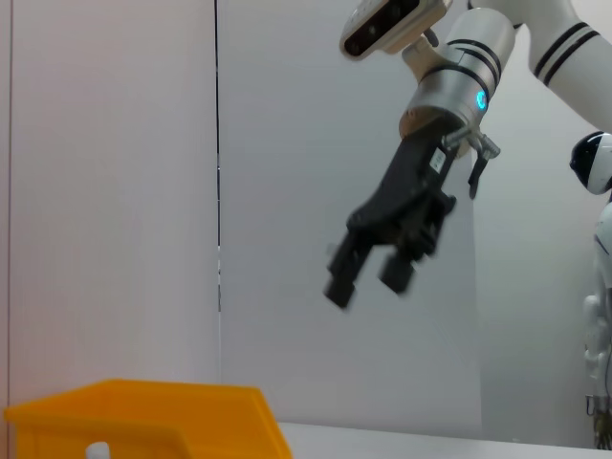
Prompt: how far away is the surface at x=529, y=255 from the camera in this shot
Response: 93.3 in

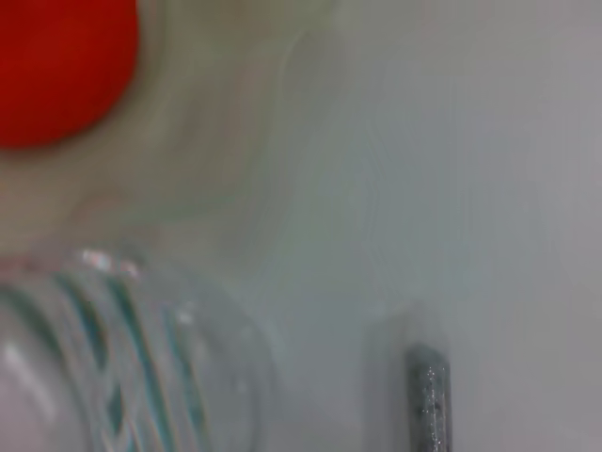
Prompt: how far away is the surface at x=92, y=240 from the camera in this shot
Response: 8.2 in

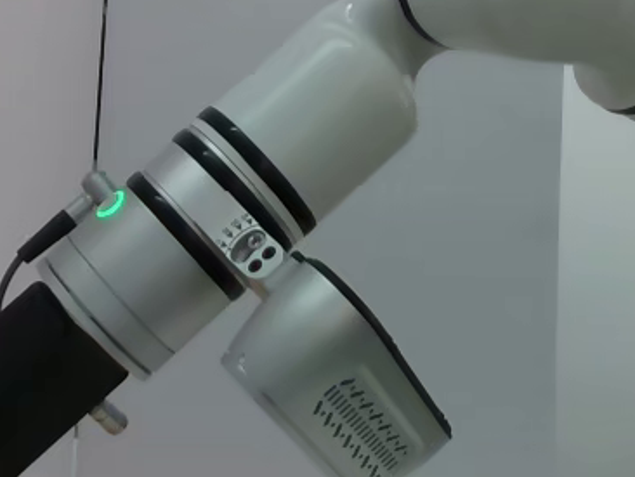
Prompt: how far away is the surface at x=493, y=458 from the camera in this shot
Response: 32.2 in

